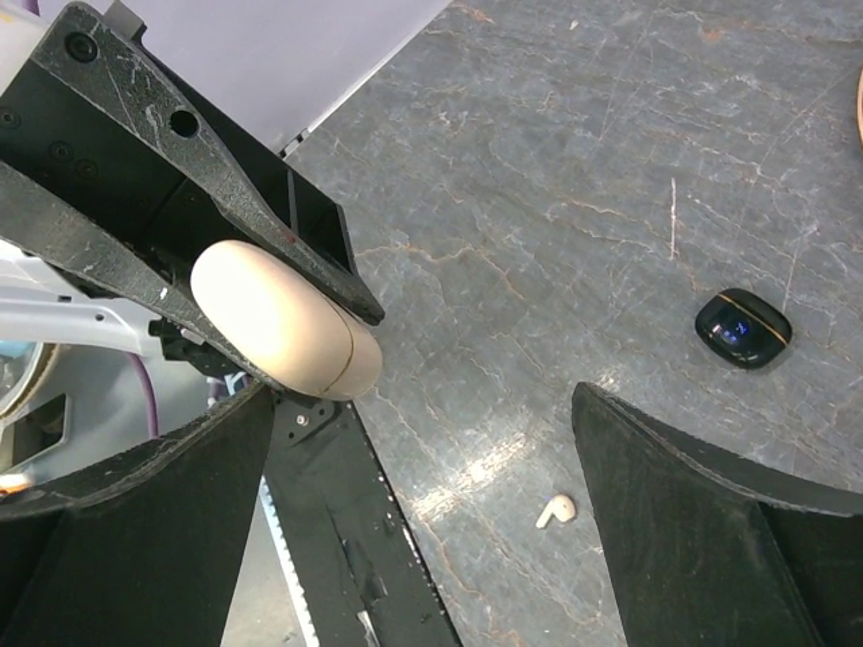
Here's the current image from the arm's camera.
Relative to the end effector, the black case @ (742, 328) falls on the right.
